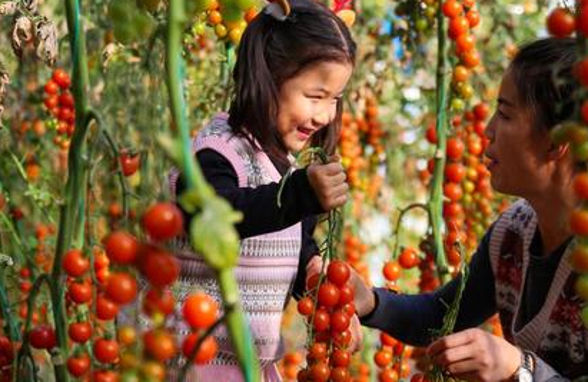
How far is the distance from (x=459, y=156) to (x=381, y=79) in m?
0.76

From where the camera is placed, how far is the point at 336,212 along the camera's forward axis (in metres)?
1.46

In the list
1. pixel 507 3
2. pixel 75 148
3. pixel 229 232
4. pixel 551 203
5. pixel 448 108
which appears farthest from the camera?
pixel 507 3

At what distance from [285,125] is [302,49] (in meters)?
0.13

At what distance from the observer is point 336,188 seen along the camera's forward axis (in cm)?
137

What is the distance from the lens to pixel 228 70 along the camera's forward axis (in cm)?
220

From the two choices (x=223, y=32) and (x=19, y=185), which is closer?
(x=223, y=32)

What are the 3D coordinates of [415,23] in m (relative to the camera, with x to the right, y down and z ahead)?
(0.24, -0.33, 2.17)

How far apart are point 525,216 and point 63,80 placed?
0.97 m

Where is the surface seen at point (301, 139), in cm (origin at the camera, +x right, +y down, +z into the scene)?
(1, -9, 183)

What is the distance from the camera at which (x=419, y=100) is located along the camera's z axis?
328cm

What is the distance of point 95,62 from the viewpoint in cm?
309

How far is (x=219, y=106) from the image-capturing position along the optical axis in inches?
101

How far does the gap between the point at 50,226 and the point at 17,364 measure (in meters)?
2.37

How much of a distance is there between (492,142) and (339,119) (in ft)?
1.43

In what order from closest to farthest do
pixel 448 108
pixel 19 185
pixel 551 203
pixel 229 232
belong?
pixel 229 232
pixel 551 203
pixel 448 108
pixel 19 185

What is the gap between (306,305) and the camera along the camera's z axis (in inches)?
57.1

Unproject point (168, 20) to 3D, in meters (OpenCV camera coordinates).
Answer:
(-0.10, -0.13, 0.84)

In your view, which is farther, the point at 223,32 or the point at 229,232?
the point at 223,32

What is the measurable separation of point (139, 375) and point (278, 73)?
1030 millimetres

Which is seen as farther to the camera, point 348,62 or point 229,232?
point 348,62

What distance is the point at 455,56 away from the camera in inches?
81.3

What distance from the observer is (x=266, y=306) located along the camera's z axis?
5.91 feet
